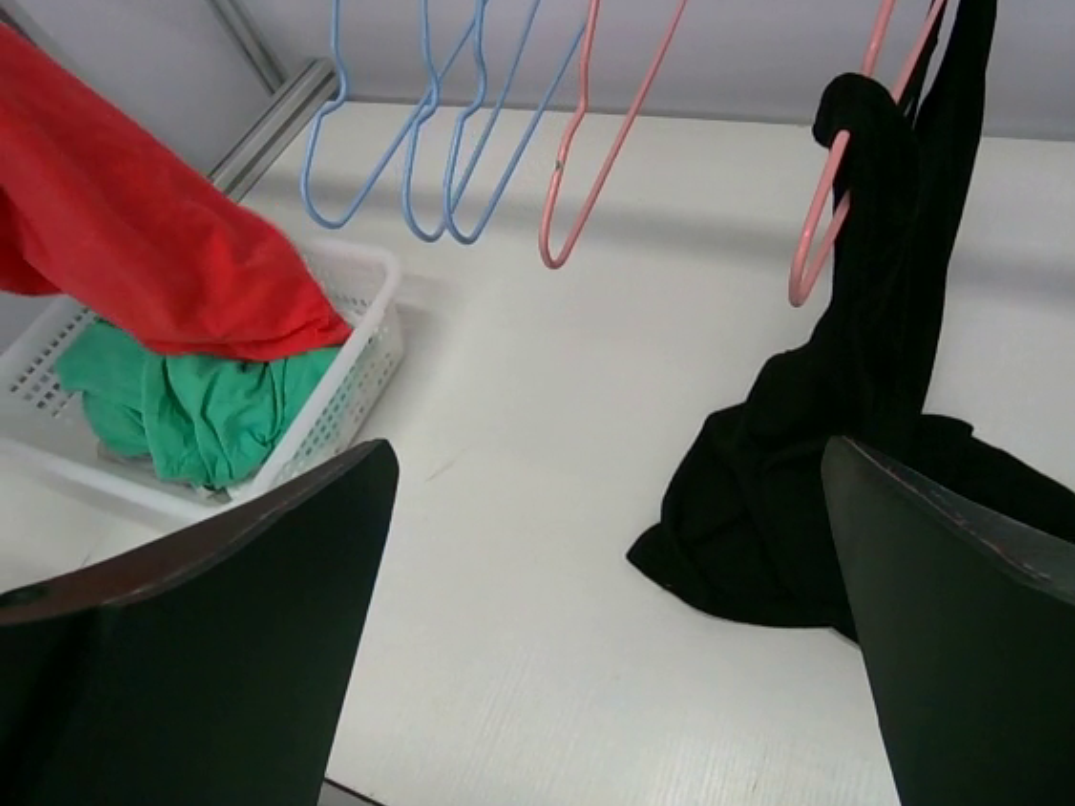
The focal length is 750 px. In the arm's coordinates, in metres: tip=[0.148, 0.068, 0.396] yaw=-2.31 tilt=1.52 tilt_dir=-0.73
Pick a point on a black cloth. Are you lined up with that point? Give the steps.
Black cloth: pixel (739, 545)
Going straight down, the gripper lands at: (737, 768)
Gap right in the picture ~ 0.016 m
Gap up in the picture ~ 0.142 m
Picture right, in the arm's axes = (cos(yaw), sin(yaw)) = (cos(-2.31), sin(-2.31)) = (-0.674, -0.739)
Picture up, in the arm's axes = (-sin(yaw), cos(yaw)) = (0.739, -0.674)
Move = gap right * picture right + gap up * picture up = 0.016 * (-0.674, -0.739) + 0.142 * (0.739, -0.674) = (0.094, -0.108) m
Target = tip + move = (0.148, 0.068) + (0.094, -0.108) = (0.242, -0.040) m
Distance to move = sqrt(0.094**2 + (-0.108)**2) = 0.143 m
Lined up (within 0.02 m)? 0.143 >= 0.02, so no
